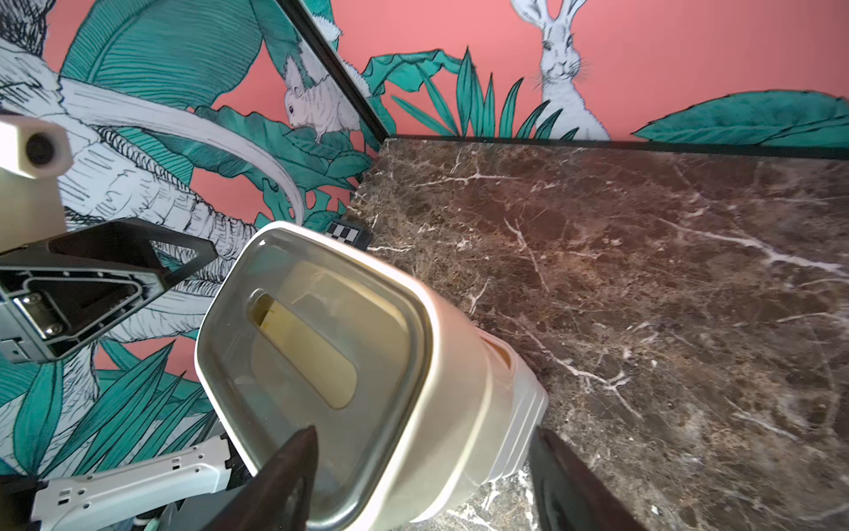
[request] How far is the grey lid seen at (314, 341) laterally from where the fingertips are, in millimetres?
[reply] left 63 millimetres
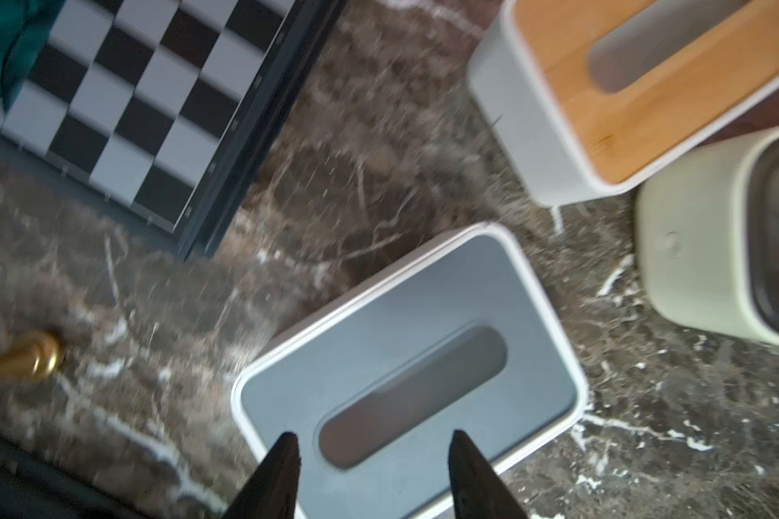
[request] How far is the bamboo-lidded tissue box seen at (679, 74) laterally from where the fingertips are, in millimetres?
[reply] right 175 millimetres
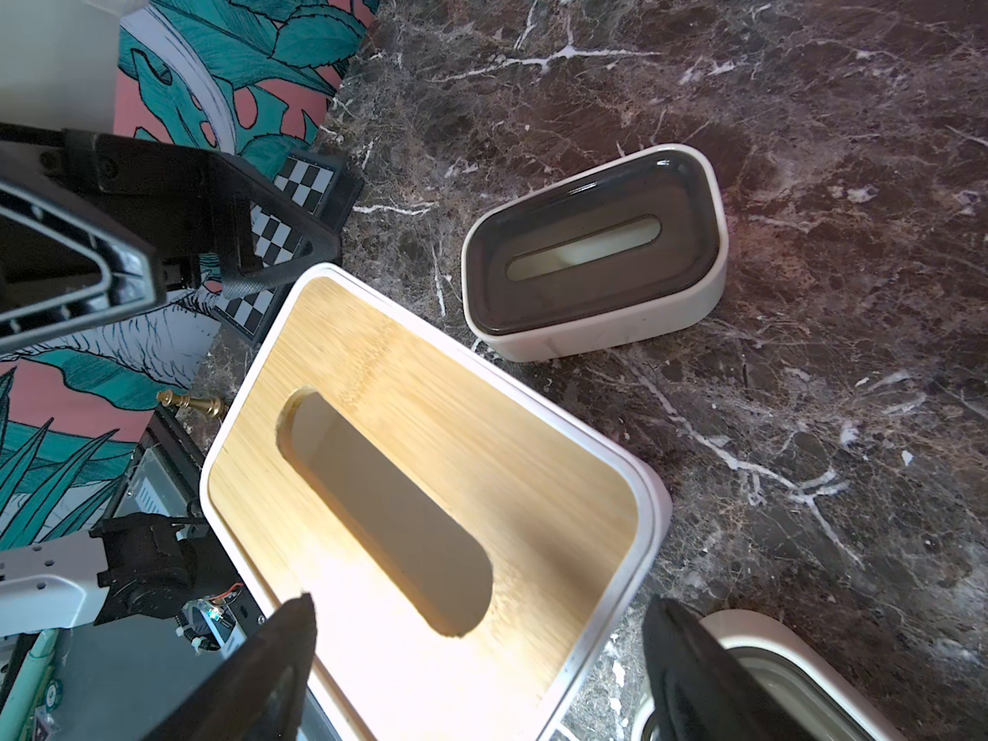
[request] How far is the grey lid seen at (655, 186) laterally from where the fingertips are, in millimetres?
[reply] right 131 millimetres
